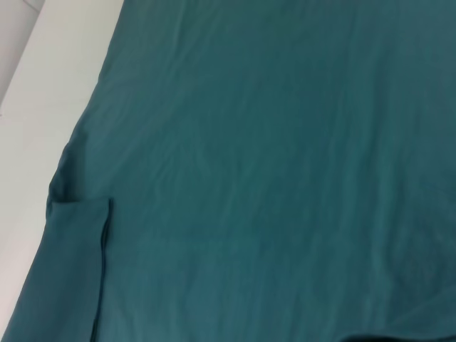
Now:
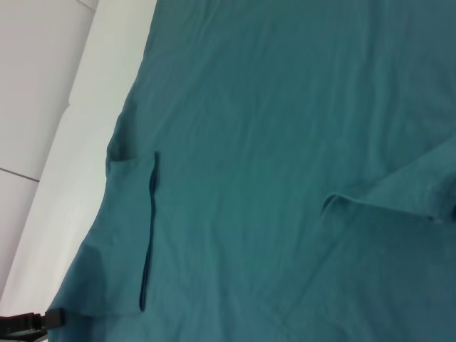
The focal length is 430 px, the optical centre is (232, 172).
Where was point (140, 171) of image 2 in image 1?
[88, 218]
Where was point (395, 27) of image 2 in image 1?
[402, 120]
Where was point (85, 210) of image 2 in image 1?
[13, 249]
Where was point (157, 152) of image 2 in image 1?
[111, 199]
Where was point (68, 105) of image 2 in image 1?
[1, 115]
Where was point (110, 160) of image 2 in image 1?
[52, 200]
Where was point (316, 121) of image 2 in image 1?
[309, 206]
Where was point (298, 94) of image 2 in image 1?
[287, 169]
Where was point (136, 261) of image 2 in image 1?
[79, 329]
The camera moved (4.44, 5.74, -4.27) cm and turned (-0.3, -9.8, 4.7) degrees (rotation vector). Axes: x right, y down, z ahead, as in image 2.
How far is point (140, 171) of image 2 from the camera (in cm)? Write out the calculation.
Same point in image 1: (88, 218)
Lens distortion: small
Without the rotation = (88, 218) rotated by (0.3, 9.8, -4.7) degrees = (170, 222)
Parallax in y = 222 - 171 = 51 px
Pixels from centre = 222 - 172 = 50 px
Depth = (focal length * move down - pixels from centre * move ahead) / parallax = (430 * 5.74 - 50 * (-4.27)) / 51 = (2468.2 - (-213.5)) / 51 = 2681.7 / 51 = 52.6 cm
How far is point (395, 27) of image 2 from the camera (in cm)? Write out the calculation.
Same point in image 1: (402, 120)
Lens distortion: small
Without the rotation = (402, 120) rotated by (0.3, 9.8, -4.7) degrees = (489, 95)
Parallax in x = 489 - 395 = 94 px
Pixels from centre = 489 - 232 = 257 px
Depth = (focal length * move right - pixels from centre * move ahead) / parallax = (430 * 4.44 - 257 * (-4.27)) / 94 = (1909.2 - (-1097.39)) / 94 = 3006.59 / 94 = 32.0 cm
